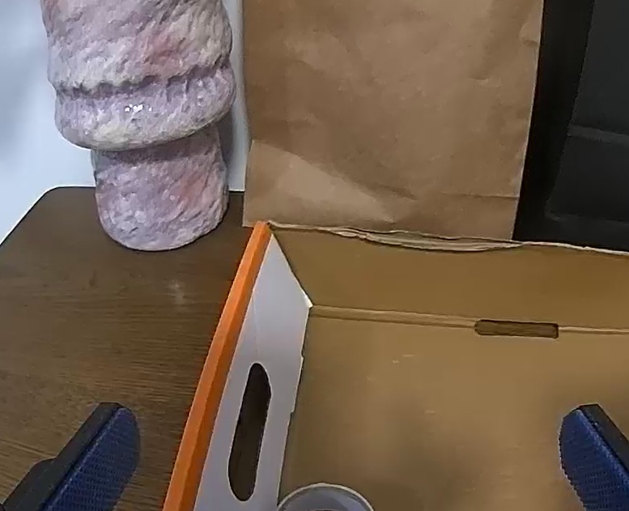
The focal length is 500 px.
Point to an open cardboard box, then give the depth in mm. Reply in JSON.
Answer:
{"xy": [480, 436], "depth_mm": 240}

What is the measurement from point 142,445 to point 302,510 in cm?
9.3

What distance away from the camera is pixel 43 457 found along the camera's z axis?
227mm

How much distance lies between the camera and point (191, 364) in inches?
11.09

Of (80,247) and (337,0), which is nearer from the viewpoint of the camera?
(337,0)

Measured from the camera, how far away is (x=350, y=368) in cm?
27.7

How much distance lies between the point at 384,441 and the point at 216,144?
0.239 metres

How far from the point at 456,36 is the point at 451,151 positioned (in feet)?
0.253

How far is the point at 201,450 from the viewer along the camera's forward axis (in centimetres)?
16.6

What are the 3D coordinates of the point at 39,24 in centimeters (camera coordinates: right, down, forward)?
(-25.1, -20.6, 36.5)

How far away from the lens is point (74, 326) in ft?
0.991

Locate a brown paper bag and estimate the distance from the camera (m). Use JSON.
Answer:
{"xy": [393, 63], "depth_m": 0.298}

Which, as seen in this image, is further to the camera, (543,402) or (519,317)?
(519,317)

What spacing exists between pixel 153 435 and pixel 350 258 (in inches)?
5.74

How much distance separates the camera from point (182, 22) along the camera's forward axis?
10.42 inches

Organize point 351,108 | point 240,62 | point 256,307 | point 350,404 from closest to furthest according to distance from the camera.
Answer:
point 256,307 < point 350,404 < point 351,108 < point 240,62

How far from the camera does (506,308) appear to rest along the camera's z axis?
0.954ft

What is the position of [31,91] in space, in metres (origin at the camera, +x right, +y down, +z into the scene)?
(-0.274, -0.157, 0.406)

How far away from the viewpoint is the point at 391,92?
0.307 m

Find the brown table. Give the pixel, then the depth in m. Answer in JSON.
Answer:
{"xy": [44, 313], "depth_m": 0.310}
